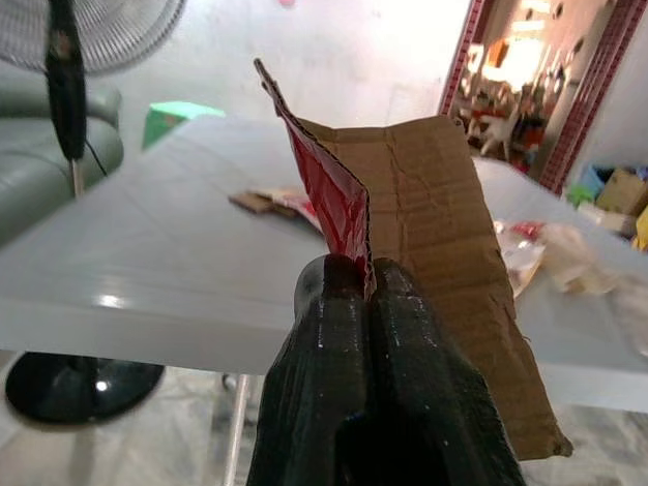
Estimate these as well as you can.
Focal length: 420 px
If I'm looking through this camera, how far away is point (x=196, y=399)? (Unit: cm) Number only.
107.2

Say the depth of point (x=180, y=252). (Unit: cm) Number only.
34.8

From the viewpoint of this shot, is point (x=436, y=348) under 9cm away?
yes

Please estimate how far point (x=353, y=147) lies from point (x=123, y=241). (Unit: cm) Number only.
27.0

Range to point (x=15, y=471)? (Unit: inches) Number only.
32.9

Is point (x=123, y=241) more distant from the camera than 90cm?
no

